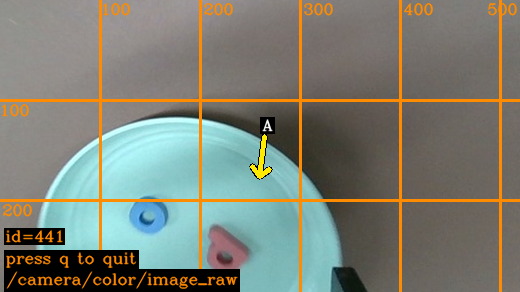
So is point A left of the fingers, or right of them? Right, that's it.
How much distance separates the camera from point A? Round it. Maybe 29 centimetres.
